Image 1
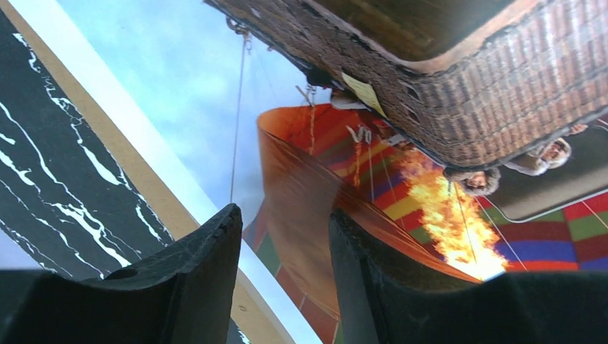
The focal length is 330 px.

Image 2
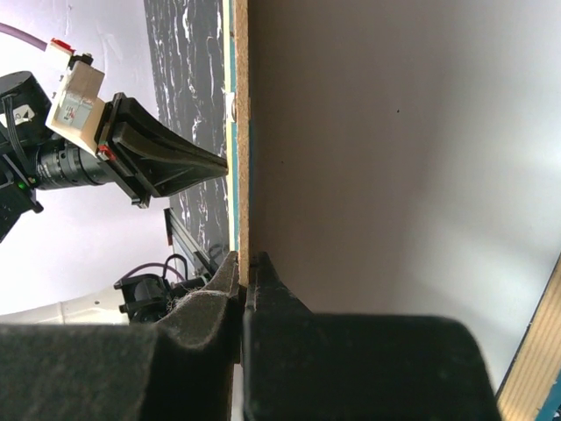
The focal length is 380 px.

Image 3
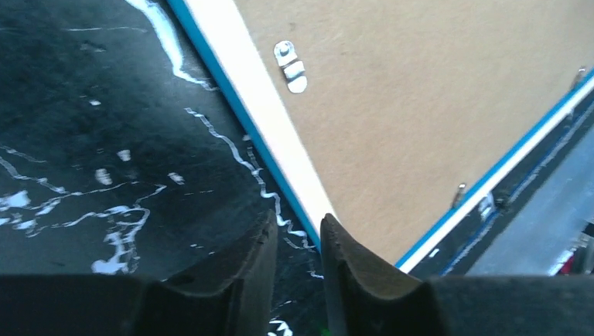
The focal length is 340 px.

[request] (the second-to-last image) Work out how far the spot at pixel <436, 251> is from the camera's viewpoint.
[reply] about 0.216 meters
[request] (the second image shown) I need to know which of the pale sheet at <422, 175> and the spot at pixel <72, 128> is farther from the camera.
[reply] the spot at pixel <72, 128>
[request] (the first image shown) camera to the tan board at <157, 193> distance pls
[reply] about 0.176 meters
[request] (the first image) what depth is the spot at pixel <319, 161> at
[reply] about 0.137 meters
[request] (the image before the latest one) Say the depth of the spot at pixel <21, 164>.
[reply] about 0.372 meters
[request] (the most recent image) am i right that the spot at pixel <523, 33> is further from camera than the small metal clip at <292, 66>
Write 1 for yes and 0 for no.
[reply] 1
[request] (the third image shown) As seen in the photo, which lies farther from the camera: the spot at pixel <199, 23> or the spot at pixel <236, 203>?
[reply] the spot at pixel <236, 203>
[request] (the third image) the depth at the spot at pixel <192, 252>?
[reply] about 0.170 meters
